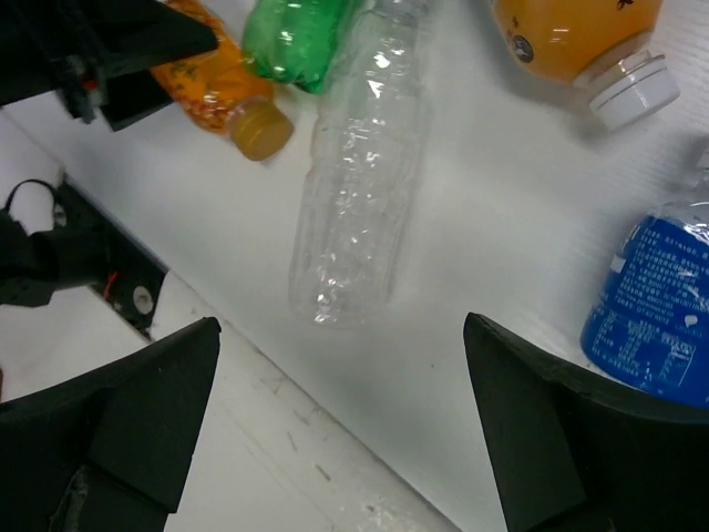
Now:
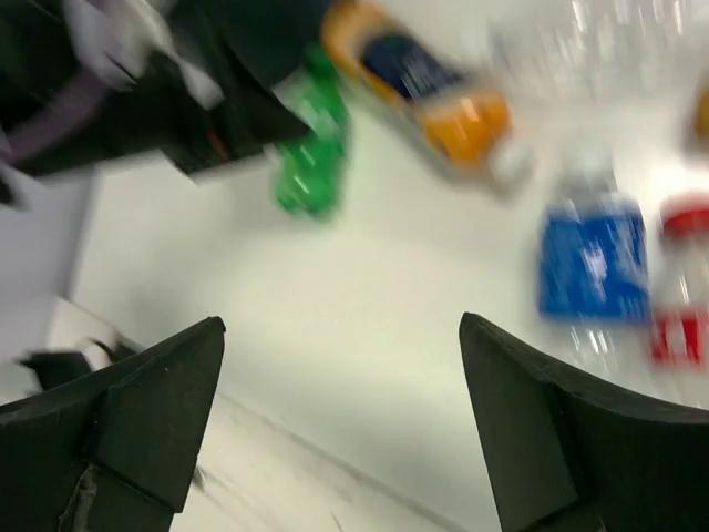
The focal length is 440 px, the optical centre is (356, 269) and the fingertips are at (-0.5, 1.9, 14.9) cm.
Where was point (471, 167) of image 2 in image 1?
[558, 90]
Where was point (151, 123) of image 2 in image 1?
out of view
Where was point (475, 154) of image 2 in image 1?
[575, 73]
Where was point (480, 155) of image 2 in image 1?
[583, 78]
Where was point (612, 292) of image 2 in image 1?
out of view
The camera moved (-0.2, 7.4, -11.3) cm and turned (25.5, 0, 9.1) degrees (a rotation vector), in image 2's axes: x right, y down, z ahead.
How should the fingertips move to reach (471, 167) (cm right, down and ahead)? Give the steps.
Match in image 1: (558, 90)
Lens distortion: small
Corrected for the turn = (558, 90) rotated by (-25.5, 0, -9.1) degrees = (527, 267)
Shift in y = 267 − 167 = 100 px
Pixels from centre = 267 − 269 = -2 px
Depth = (focal length × move down − pixels from centre × move ahead) ÷ shift = (440 × 7.4 − (-2) × (-11.3)) ÷ 100 = (3256 − 22.6) ÷ 100 = 3233.4 ÷ 100 = 32.3 cm
Right of the camera = (x − centre x) × depth ÷ focal length = (471 − 356) × 32.3 ÷ 440 = 8.4 cm
Down from the camera = (y − centre y) × depth ÷ focal length = (167 − 269) × 32.3 ÷ 440 = -7.5 cm
From the fingertips = (right, down, depth) − fingertips = (8.4, -7.5, 32.3) − (-0.5, 1.9, 14.9) = (8.9, -9.4, 17.4) cm
Between the fingers? no
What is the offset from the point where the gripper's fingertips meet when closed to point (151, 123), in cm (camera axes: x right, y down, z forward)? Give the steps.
Match in image 1: out of view, so can't triangulate
Depth ≈ 31.2 cm
Right of the camera ≈ -14.8 cm
Down from the camera ≈ -10.5 cm
From the fingertips = (right, down, depth) − fingertips = (-14.8, -10.5, 31.2) − (-0.5, 1.9, 14.9) = (-14.3, -12.4, 16.3) cm
Between the fingers? no
